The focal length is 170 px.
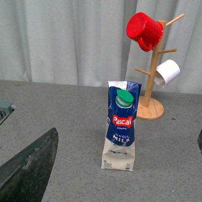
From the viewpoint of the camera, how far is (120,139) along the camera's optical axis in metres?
0.303

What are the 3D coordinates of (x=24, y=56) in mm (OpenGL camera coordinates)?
(-312, 184, -709)

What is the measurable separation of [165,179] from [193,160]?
10.2 centimetres

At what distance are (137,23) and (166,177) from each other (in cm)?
37.1

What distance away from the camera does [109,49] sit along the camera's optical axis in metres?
0.633

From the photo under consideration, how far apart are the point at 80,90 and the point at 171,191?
1.587 feet

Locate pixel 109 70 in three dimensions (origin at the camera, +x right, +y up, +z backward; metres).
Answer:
(0.036, 0.123, -0.679)

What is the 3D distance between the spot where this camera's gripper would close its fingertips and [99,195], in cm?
29.4

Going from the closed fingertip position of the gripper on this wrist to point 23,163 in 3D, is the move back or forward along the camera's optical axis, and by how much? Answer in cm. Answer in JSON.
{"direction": "back", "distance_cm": 3.0}

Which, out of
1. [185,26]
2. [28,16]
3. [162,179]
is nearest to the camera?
[162,179]

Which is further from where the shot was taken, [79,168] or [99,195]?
[79,168]

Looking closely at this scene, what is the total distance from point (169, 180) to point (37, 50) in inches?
24.98

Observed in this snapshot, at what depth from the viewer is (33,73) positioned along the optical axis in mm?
735

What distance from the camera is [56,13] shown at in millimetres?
595

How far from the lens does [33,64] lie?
0.712 meters

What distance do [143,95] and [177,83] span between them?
15.7cm

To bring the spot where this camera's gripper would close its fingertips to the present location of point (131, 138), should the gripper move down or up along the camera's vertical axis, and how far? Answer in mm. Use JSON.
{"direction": "down", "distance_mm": 48}

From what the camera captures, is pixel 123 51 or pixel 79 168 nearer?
pixel 79 168

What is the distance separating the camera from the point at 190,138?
0.477 m

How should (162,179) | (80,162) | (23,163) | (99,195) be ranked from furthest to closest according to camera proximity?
(80,162), (162,179), (99,195), (23,163)

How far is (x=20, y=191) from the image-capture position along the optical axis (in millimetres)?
67

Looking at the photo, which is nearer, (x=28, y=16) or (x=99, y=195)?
(x=99, y=195)

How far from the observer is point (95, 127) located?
513 millimetres

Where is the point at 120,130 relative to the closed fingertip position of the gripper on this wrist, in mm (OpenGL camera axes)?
(19, -29, -195)

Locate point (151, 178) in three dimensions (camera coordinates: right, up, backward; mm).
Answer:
(114, -177, -371)

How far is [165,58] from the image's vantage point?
2.027ft

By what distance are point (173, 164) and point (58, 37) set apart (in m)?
0.569
